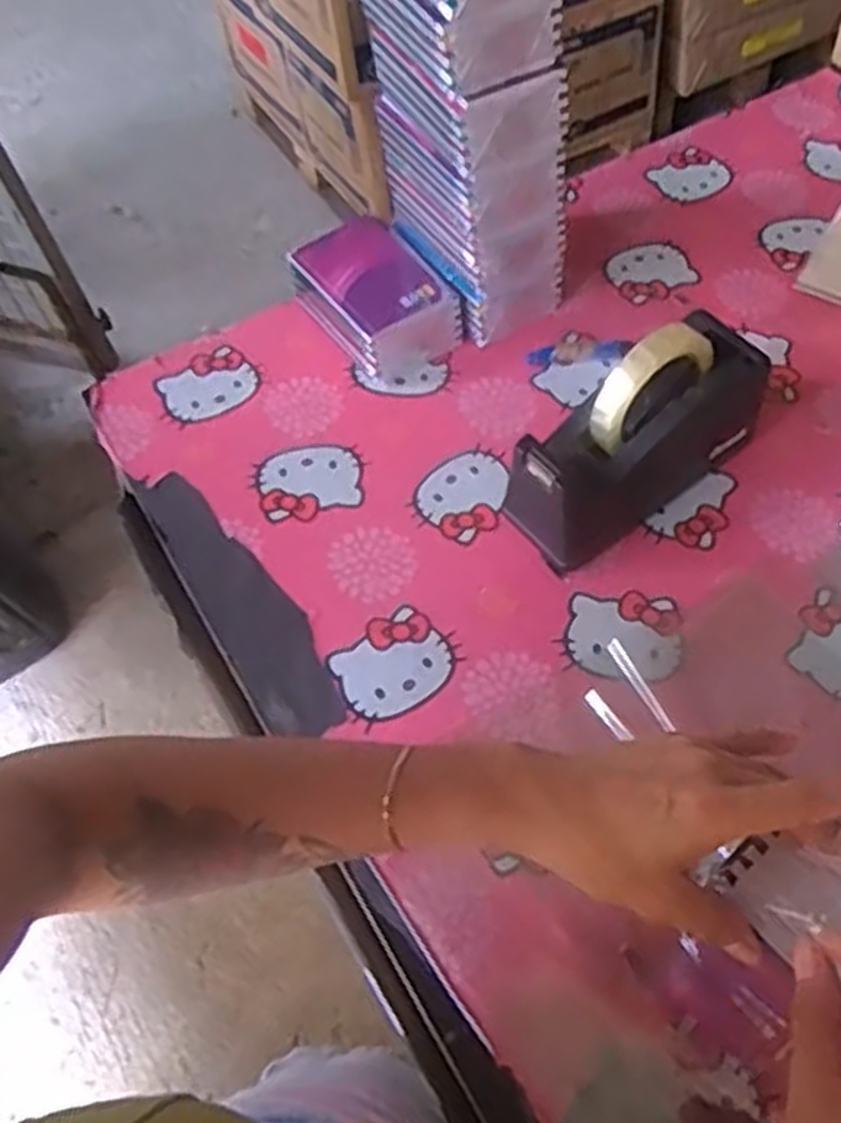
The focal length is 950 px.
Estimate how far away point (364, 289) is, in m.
0.775
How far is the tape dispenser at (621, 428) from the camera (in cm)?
68.8
